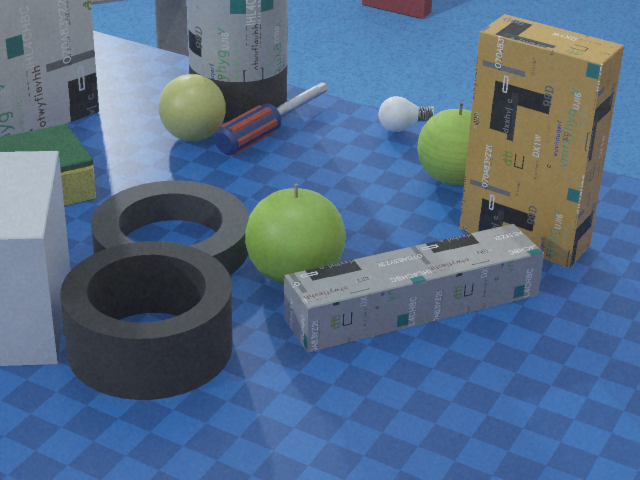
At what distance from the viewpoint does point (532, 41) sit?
853 mm

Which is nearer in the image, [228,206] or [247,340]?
[247,340]

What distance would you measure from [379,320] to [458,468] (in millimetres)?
135

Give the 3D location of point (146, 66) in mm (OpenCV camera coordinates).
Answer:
(-166, -166, 1189)

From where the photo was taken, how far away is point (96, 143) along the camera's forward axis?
1057mm

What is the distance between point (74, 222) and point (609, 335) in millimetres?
406

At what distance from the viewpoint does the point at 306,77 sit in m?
3.010

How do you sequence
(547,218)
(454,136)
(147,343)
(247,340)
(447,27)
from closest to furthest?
(147,343) < (247,340) < (547,218) < (454,136) < (447,27)

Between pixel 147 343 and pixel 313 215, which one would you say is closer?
pixel 147 343

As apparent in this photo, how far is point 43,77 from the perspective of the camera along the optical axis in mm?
1047

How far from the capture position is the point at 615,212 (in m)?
0.983

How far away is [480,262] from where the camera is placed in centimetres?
85.1

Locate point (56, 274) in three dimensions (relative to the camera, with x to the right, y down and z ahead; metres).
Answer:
(-0.172, 0.023, 0.812)

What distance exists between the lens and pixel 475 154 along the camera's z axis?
91.5 cm

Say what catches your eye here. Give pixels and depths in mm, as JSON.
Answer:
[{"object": "ball", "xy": [192, 107], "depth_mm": 1027}, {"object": "screwdriver", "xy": [259, 122], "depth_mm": 1051}]

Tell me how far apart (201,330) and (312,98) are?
39.6 centimetres

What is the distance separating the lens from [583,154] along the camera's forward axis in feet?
2.833

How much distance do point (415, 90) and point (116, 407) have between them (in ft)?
7.446
